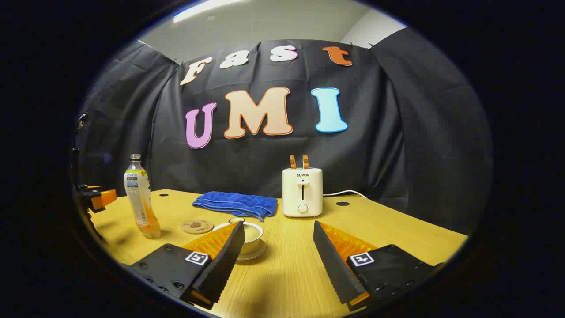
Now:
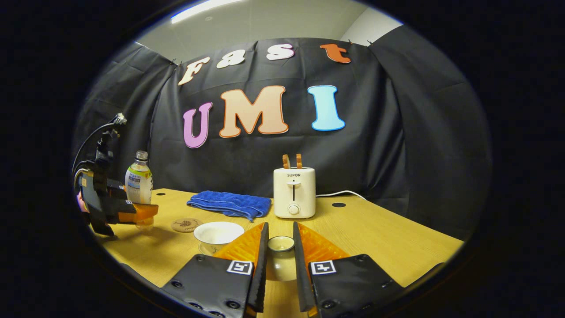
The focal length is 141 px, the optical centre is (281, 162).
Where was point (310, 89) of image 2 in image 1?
[313, 91]
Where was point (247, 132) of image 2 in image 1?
[252, 133]
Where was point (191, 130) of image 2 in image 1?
[194, 130]
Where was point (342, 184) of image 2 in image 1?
[345, 184]
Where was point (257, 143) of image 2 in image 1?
[261, 144]
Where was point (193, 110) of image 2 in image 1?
[196, 110]
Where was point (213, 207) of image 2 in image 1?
[221, 207]
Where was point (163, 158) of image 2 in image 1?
[165, 159]
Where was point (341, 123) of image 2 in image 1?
[344, 125]
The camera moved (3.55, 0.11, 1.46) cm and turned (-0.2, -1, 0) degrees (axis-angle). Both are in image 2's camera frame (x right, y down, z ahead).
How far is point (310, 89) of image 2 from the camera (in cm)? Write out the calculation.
Same point in image 1: (313, 91)
Lens distortion: too large to triangulate
Estimated depth ≈ 68.1 cm
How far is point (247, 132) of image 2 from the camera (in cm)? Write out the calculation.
Same point in image 1: (252, 133)
Lens distortion: small
With the camera's turn undone = (252, 133) rotated by (0.2, 1, 0) degrees = (255, 133)
Parallax in x = 255 − 247 = 8 px, too small to triangulate
Estimated depth ≈ 72.2 cm
